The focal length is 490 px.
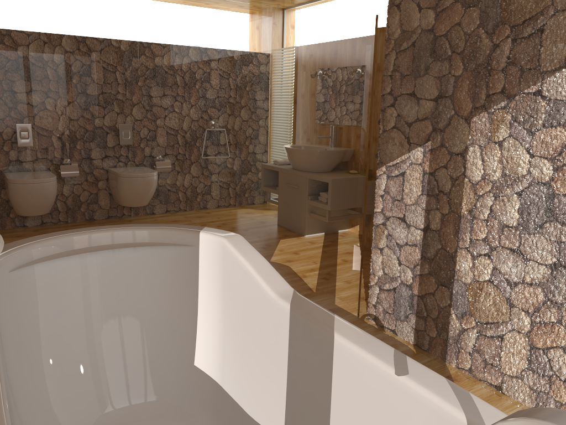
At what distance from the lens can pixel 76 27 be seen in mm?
4376

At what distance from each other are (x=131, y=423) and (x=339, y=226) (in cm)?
313

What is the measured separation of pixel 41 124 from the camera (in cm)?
437

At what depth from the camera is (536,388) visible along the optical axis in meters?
1.88

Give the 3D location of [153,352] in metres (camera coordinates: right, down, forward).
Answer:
(-0.48, 0.52, 1.82)

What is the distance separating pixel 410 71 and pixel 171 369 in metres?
1.64

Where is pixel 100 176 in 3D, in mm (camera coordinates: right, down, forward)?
(-1765, -344, 4736)

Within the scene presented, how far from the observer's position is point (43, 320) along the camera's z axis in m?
1.61

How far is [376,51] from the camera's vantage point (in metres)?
2.42

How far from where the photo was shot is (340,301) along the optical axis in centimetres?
297

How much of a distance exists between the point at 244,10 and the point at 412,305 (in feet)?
13.0

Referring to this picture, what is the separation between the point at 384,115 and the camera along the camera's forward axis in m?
2.42

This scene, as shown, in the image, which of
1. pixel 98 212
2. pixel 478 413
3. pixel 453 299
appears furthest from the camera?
pixel 98 212

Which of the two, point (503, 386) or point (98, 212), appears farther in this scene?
point (98, 212)

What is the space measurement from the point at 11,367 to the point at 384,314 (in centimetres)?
173

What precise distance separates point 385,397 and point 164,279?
102cm

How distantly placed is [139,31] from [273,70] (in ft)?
5.01

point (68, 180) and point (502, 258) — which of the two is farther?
point (68, 180)

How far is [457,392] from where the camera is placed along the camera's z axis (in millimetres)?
983

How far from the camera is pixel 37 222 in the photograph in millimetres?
4508

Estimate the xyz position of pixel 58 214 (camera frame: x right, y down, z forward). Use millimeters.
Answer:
(-2102, 23, 4597)

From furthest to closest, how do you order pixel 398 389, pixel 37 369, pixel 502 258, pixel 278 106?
pixel 278 106 → pixel 502 258 → pixel 37 369 → pixel 398 389

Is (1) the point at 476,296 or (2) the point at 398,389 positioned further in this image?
(1) the point at 476,296
